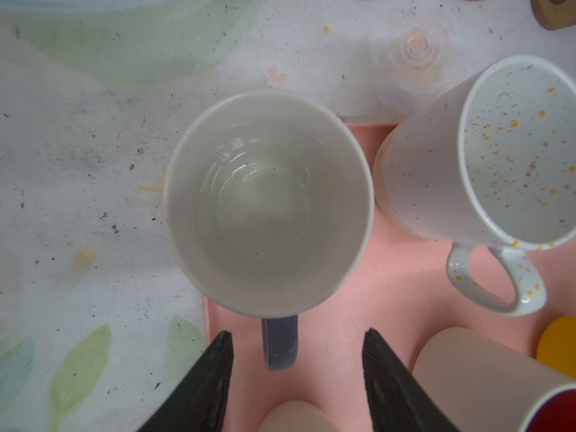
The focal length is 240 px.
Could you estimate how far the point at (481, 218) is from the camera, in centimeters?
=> 10.5 cm
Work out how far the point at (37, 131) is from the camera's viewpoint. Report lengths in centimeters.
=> 16.7 cm
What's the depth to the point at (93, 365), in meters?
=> 0.169 m
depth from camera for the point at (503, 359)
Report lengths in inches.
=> 6.0 in
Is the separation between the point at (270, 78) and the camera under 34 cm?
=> Yes
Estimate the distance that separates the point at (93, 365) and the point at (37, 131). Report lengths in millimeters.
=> 149 mm
